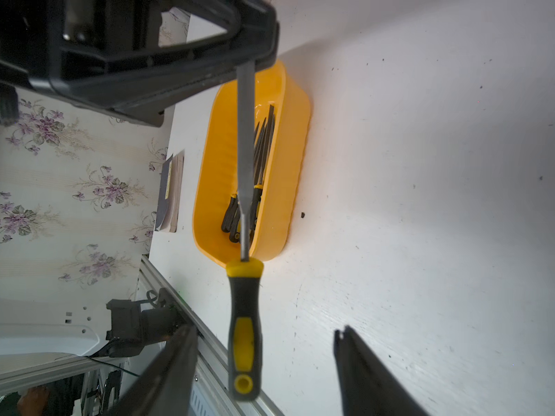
Camera-to-point 220,280 range (millimetres)?
392mm
Which has more distance from the camera: point 376,314 or point 340,112?
point 340,112
If I'm looking through this camera, how far away is point 67,148 (millimetres)?
546mm
From where the camera is, is point 365,403 the more distant one compared to point 474,286?
nope
What distance is point 116,329 from the camera at (millimetres)?
392mm
what is distance between point 474,286 and point 67,148
Answer in millimetres.
788mm
